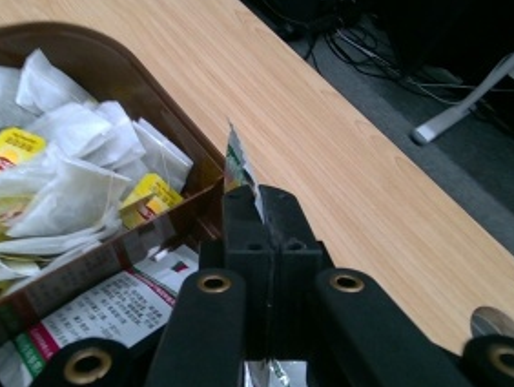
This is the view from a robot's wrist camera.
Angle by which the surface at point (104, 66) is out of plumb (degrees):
15
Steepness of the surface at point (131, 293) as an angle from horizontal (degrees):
36
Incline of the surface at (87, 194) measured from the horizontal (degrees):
43
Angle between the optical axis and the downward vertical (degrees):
41
